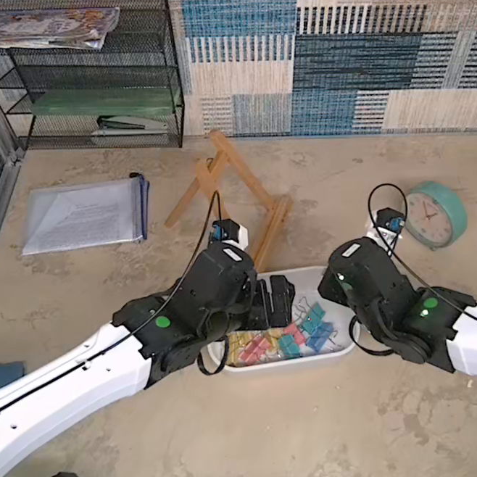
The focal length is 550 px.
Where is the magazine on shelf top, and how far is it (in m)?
(86, 28), 0.884 m
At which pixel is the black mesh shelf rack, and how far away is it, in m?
(51, 96), 1.116 m
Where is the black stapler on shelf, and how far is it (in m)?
(109, 122), 1.129 m
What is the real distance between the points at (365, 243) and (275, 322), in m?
0.17
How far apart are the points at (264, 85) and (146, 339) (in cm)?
71.1
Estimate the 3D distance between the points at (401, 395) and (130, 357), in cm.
52.0
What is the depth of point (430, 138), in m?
1.24
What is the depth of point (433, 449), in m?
0.83
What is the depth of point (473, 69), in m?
1.14
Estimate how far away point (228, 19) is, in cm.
103.7
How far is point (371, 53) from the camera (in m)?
1.10
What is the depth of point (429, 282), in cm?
99.5
